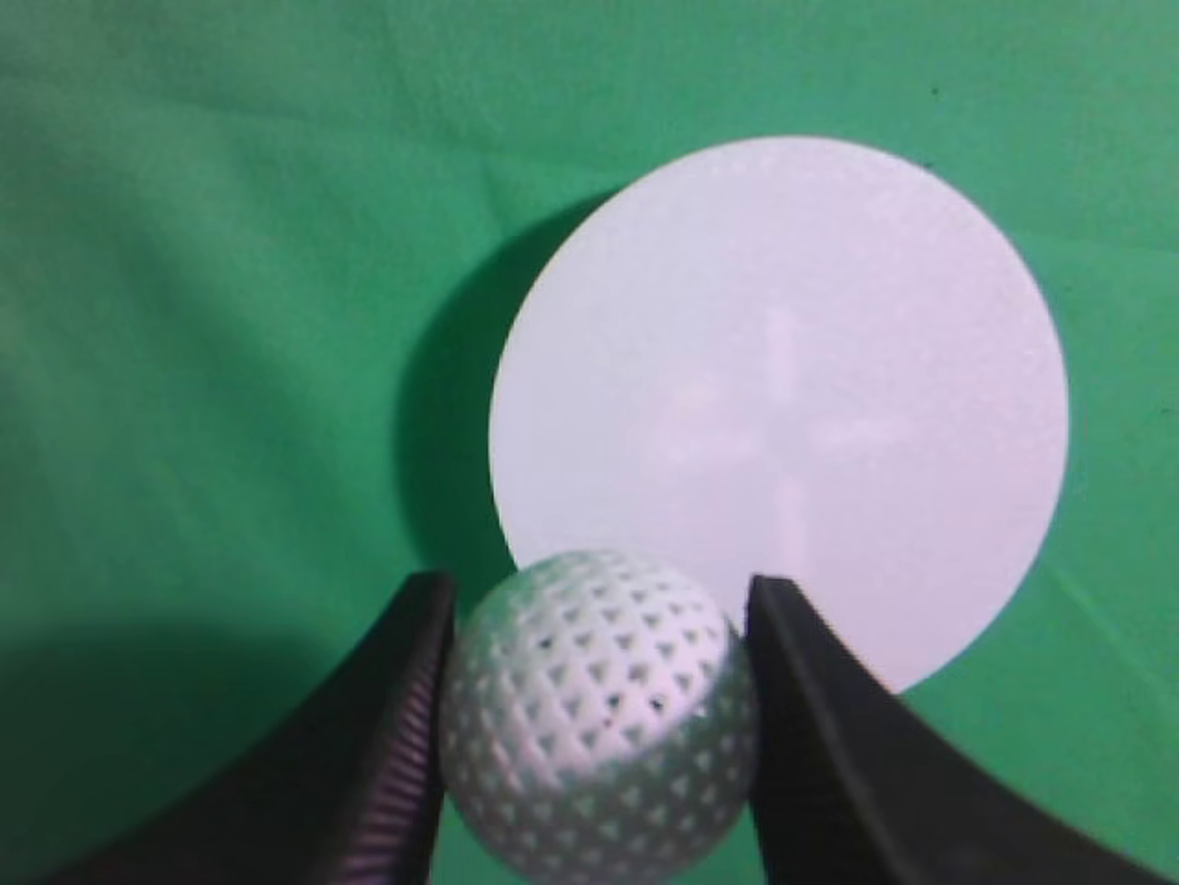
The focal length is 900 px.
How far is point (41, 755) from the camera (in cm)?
20.3
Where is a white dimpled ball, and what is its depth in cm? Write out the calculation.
Location: (601, 714)
Edges: (443, 717), (754, 717)
Span in pixels = 754 − 443 = 311 px
True span ≈ 3.4 cm
Distance = focal length × true span / span in pixels = 900 × 3.4 / 311 = 9.8 cm
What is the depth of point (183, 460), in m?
0.199
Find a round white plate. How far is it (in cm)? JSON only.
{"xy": [783, 399], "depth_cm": 18.4}
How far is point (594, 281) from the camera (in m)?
0.179
